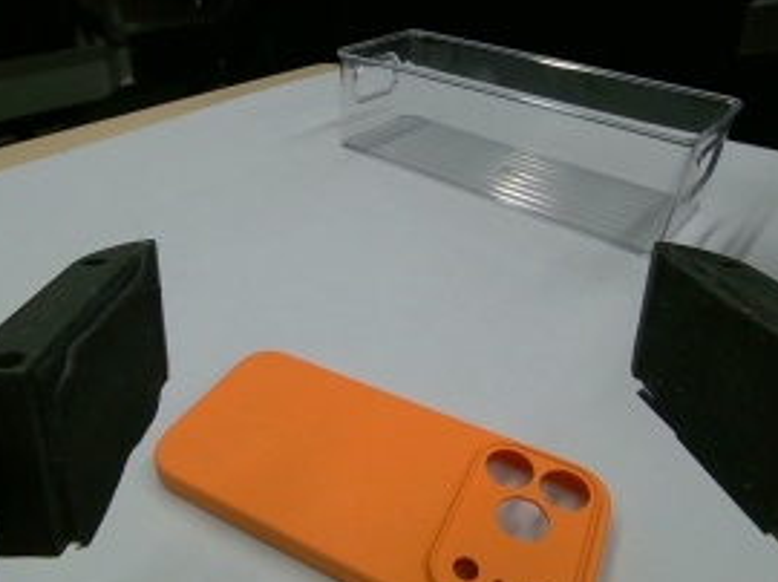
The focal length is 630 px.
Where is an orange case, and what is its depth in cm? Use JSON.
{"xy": [450, 520], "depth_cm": 20.2}
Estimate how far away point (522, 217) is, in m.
0.411
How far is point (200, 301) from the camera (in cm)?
32.3
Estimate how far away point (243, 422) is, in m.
0.238
